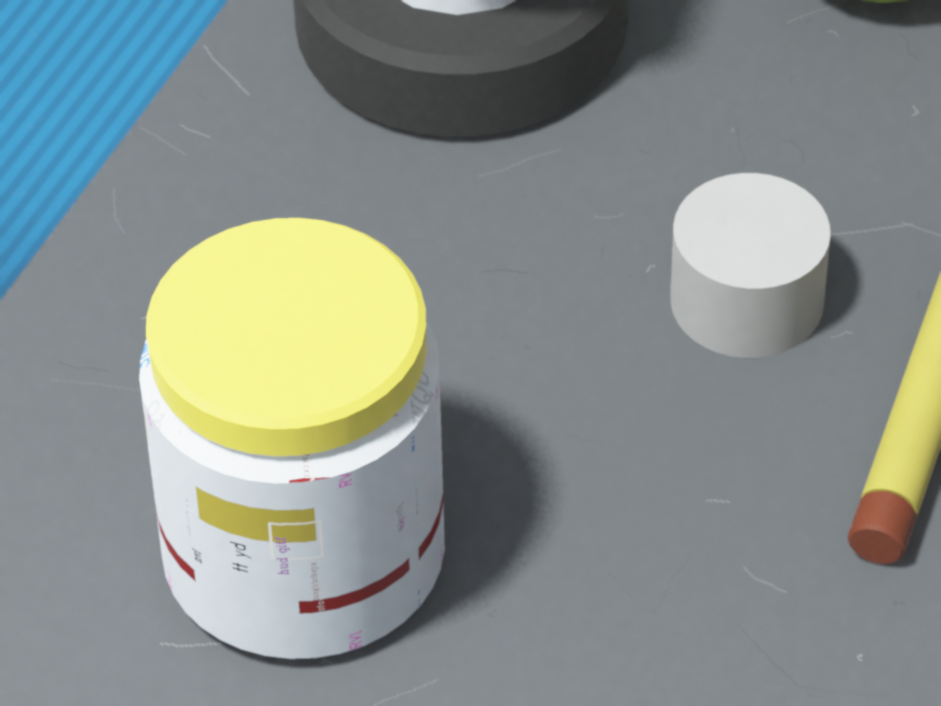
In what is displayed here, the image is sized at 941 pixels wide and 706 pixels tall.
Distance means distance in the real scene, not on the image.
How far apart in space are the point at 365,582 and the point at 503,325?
0.130 meters

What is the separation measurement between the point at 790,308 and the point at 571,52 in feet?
0.378

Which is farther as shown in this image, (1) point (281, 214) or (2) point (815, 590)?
(1) point (281, 214)

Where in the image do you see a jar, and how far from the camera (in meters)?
[294, 438], 0.931 meters

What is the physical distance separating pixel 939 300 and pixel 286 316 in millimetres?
218

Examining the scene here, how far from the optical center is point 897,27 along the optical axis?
3.814ft

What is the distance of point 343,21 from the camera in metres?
1.118

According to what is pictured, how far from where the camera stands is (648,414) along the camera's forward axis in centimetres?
106.0

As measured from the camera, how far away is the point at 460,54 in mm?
1108

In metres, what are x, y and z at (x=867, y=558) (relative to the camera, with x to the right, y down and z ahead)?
(0.111, 0.057, 1.022)

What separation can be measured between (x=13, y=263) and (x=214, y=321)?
1.411m

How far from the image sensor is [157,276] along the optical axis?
3.601ft

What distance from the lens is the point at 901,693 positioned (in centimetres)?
99.5

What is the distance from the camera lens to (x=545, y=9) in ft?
3.673

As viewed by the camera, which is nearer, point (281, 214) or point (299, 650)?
point (299, 650)

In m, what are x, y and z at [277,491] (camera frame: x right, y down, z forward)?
(-0.049, 0.036, 0.942)

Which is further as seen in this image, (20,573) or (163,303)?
(20,573)

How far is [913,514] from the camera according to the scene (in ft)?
3.348
